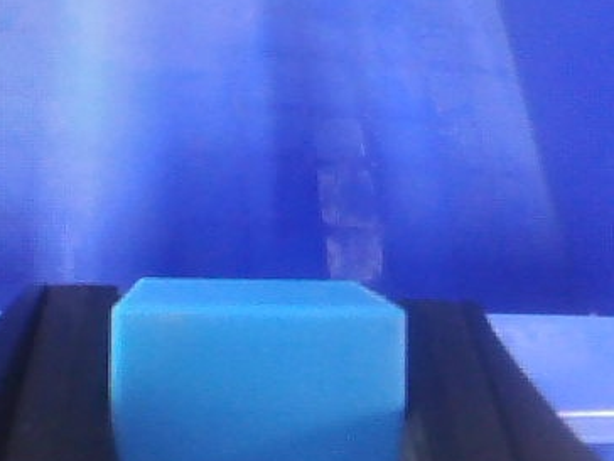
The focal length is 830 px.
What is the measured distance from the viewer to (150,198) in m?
0.362

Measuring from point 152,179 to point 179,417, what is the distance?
0.926 feet

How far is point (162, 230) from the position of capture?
35.7 centimetres

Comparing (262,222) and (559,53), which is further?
(559,53)

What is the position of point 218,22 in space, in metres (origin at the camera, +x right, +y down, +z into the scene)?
(-0.045, -0.105, 0.413)

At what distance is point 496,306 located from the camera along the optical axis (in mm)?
392

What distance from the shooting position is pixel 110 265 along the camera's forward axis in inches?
13.56

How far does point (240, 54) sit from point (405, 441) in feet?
1.104

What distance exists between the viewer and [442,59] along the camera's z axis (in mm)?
443

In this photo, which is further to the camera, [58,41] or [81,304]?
[58,41]

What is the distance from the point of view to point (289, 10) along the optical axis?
16.90 inches

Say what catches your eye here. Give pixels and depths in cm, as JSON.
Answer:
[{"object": "blue block", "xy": [260, 439], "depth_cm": 9.4}]

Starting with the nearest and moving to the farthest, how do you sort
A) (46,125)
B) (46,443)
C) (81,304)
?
(46,443) < (81,304) < (46,125)

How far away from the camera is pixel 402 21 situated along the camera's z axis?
448 mm

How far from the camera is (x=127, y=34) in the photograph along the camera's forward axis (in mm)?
394

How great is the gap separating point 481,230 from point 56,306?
317mm

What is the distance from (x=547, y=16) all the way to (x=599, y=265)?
12.9 centimetres

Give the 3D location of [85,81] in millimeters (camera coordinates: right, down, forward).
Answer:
(-103, -69, 376)
